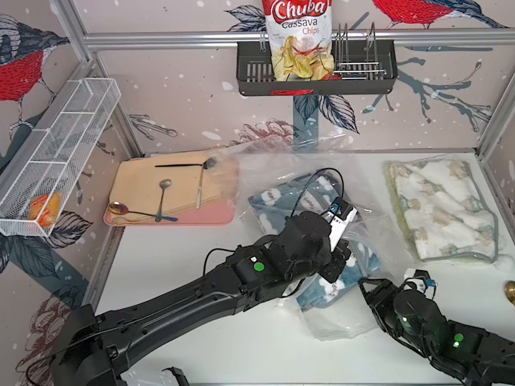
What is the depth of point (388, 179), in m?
1.127
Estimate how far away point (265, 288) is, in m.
0.522
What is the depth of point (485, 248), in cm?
92.4
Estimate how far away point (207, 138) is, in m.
1.236
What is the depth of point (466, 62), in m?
1.059
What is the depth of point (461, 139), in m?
1.256
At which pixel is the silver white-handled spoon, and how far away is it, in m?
(197, 205), 1.086 m
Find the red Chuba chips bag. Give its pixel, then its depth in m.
(300, 21), 0.829 m
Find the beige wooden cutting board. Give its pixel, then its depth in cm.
(198, 176), 117.0 cm
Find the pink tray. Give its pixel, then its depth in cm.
(219, 211), 108.2 cm
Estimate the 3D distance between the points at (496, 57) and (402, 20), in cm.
31.9
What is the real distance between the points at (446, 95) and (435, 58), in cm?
14.8
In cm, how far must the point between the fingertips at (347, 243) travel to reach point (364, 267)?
16.1
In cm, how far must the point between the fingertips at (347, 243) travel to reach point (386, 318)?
16.8
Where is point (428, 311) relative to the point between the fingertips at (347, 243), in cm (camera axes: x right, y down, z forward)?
11.7, 9.2, -13.1
